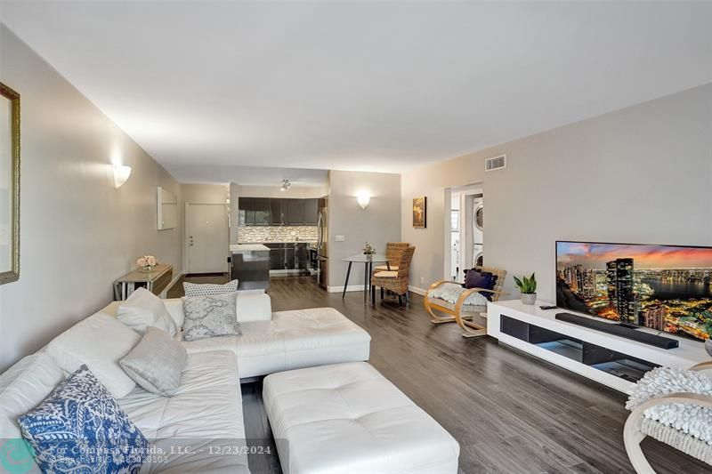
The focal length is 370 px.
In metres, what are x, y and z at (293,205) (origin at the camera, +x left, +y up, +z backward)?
(1.73, 0.86, -10.26)

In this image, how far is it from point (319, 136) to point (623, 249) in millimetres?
3280

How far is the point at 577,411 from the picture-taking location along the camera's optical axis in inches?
104

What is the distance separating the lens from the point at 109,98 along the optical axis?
3.12m

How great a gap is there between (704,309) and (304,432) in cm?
294

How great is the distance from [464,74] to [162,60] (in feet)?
6.59

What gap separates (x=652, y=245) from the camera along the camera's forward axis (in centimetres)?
298

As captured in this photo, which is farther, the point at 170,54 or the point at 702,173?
the point at 702,173

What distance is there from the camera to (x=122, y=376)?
6.52 feet

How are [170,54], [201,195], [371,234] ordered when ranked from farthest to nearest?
[201,195] → [371,234] → [170,54]

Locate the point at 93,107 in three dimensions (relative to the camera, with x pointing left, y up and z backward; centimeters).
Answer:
(228, 113, -323)

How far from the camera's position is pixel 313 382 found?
90.3 inches

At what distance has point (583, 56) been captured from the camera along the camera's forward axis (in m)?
2.35

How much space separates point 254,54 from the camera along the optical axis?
233 centimetres

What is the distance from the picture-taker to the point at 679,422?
182 centimetres

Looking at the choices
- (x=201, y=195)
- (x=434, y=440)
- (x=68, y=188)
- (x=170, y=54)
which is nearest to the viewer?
(x=434, y=440)

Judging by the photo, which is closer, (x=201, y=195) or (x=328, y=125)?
(x=328, y=125)

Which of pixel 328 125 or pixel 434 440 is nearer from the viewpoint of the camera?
pixel 434 440

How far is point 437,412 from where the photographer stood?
262 centimetres

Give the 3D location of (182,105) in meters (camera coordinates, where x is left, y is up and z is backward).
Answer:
(1.53, 1.16, -3.29)

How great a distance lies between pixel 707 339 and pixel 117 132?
553 cm

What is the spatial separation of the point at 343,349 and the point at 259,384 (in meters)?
0.74

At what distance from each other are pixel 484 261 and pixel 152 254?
4.96 meters
